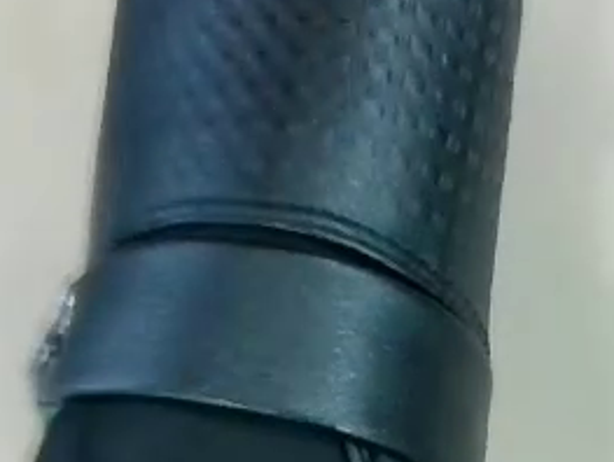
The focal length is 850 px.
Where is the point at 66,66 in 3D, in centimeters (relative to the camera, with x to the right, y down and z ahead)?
(-10.2, -7.0, 34.4)

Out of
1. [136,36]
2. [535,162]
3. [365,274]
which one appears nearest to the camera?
[365,274]

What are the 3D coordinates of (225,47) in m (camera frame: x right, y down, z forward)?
(-0.012, -0.026, 0.119)

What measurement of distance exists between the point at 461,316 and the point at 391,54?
38 millimetres

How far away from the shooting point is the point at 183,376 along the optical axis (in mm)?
100

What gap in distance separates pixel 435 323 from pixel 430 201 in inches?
0.66

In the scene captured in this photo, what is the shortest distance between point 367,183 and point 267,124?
1.6 centimetres

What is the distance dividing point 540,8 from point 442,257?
206mm

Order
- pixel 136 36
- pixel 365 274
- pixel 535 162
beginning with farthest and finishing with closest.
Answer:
pixel 535 162
pixel 136 36
pixel 365 274

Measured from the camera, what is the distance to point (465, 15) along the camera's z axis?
125 millimetres

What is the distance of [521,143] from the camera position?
29.5cm

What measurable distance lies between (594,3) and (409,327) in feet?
0.723

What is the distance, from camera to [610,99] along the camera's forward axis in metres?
0.285

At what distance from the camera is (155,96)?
12.1 cm

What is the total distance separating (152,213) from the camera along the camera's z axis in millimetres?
115

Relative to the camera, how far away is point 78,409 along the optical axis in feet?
0.346

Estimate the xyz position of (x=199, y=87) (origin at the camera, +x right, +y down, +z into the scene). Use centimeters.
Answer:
(-1.5, -2.0, 11.8)

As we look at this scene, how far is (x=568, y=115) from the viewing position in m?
0.290

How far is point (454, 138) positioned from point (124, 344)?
54 mm

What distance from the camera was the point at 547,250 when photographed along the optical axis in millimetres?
293

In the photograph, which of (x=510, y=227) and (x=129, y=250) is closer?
(x=129, y=250)

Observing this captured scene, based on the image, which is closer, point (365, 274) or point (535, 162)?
point (365, 274)

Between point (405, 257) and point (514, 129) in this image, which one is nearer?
point (405, 257)
